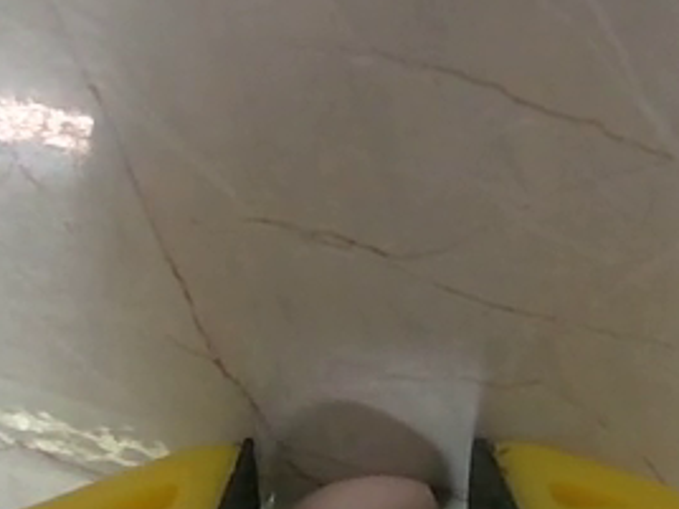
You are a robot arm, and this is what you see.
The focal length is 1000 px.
distance from camera to the surface at (31, 482)? (in cm) Roughly is fine.
10
Measure the straight-line distance from the surface at (338, 92) to the surface at (31, 482). (in cm) Roughly is fine.
5
Can you tell how far the surface at (13, 295) is from the camera? (in cm) Roughly is fine.
9
In this picture, how far from the camera is the surface at (667, 219)? (in cm) Roughly is fine.
8
How far off is the surface at (92, 82) from whoever took this picture? (in cm) Roughly is fine.
8
depth of the surface at (160, 110)
(in cm) Roughly is fine.
8
Please report the distance between the lens and the surface at (338, 92). (in cm) Roughly is fine.
7
For this image, determine the depth of the surface at (191, 226). (in cm) Roughly is fine.
8
